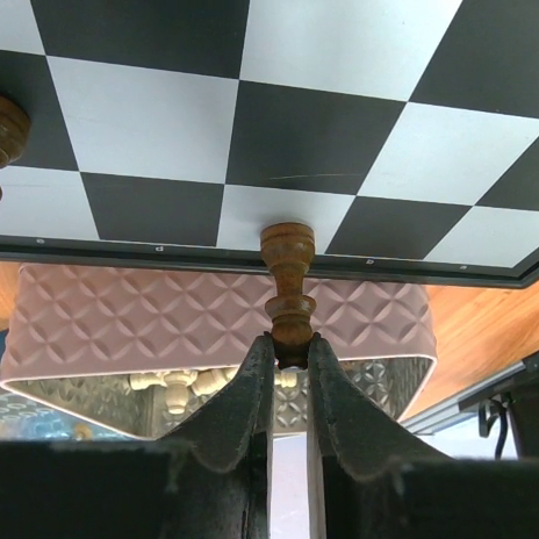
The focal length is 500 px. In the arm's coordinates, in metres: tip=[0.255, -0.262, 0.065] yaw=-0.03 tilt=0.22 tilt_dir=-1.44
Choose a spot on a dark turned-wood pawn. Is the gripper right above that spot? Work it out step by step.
Dark turned-wood pawn: at (289, 273)
Spot straight below the gripper: (291, 248)
Error right in the image ≈ 0.000 m
Error up in the image ≈ 0.014 m, after correcting for the viewing angle (in raw pixels, the point is below the landing spot)
Image right, in the arm's axes = (cos(yaw), sin(yaw)) = (cos(-0.03), sin(-0.03)) = (1.000, -0.030)
Image up, in the arm's axes = (-sin(yaw), cos(yaw)) = (0.030, 1.000)
Move = error right × image right + error up × image up = 0.000 × (1.000, -0.030) + 0.014 × (0.030, 1.000) = (0.000, 0.014) m
New position = tip + move = (0.255, -0.262) + (0.000, 0.014) = (0.255, -0.248) m
Distance to move = √(0.000² + 0.014²) = 0.014 m
Lined up (within 0.02 m)? 0.014 < 0.02, so yes
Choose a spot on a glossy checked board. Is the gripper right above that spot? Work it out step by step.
Glossy checked board: at (146, 116)
Spot straight below the gripper: (291, 248)
Error right in the image ≈ -0.031 m
Error up in the image ≈ 0.062 m
Image right, in the arm's axes = (cos(yaw), sin(yaw)) = (cos(-0.03), sin(-0.03)) = (1.000, -0.030)
Image up, in the arm's axes = (-sin(yaw), cos(yaw)) = (0.030, 1.000)
Move = error right × image right + error up × image up = -0.031 × (1.000, -0.030) + 0.062 × (0.030, 1.000) = (-0.029, 0.063) m
New position = tip + move = (0.255, -0.262) + (-0.029, 0.063) = (0.226, -0.199) m
Distance to move = √((-0.029)² + 0.063²) = 0.069 m
Lined up (within 0.02 m)? 0.069 ≥ 0.02, so no
